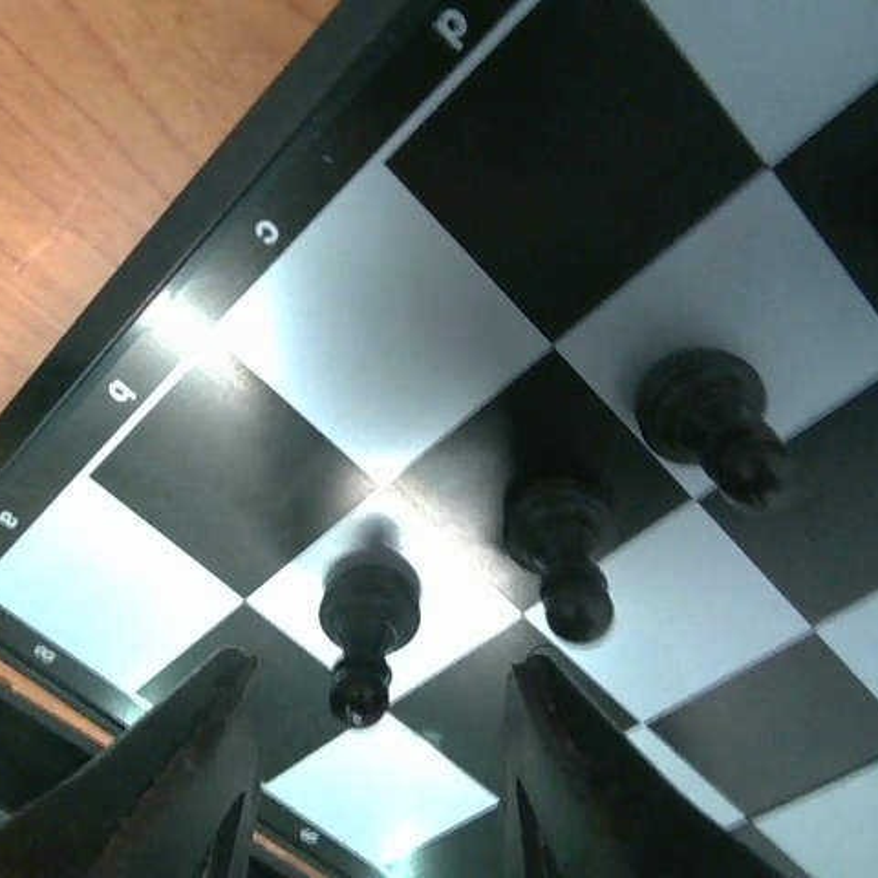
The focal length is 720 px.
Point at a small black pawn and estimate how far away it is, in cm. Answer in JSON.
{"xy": [703, 397], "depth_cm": 8.6}
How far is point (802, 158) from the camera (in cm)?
8.1
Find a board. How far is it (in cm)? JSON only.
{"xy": [536, 196], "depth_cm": 8.5}
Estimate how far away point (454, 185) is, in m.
0.085
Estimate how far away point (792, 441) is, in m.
0.096
